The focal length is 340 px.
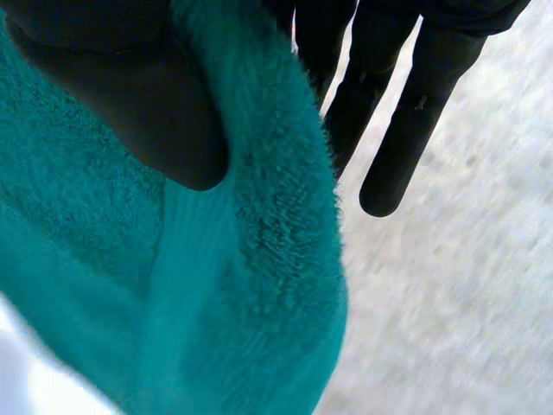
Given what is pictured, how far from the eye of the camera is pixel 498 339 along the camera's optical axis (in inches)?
19.36

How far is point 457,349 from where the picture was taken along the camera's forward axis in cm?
49.9

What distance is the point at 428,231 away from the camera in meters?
0.52

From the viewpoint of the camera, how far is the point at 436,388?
1.634 ft

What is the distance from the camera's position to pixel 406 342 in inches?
20.15

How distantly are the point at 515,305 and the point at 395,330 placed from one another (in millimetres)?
175

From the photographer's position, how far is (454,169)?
52.3 cm

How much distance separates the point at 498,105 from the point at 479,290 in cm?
28.2

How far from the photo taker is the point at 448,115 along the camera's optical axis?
1.715ft

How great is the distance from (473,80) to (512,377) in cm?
43.9

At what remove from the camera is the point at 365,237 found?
1.756 ft

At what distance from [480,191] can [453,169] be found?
53 millimetres

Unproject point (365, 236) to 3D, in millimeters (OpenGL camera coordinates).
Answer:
(144, -50, -535)

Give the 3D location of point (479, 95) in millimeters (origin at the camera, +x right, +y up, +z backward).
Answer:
(315, 166, -515)

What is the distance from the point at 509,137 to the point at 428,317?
30.0cm

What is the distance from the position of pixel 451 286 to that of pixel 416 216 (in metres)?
0.12

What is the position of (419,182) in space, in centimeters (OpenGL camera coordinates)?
(22.8, 3.4, -52.9)

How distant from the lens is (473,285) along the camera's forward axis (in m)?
0.51
